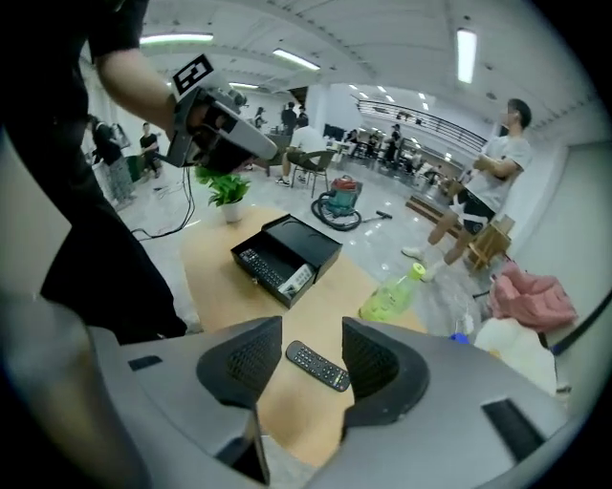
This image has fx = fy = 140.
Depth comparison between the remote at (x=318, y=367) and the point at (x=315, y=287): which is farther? the point at (x=315, y=287)
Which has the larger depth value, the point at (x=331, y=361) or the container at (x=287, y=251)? the container at (x=287, y=251)
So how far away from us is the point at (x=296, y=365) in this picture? roughly 26.0 centimeters
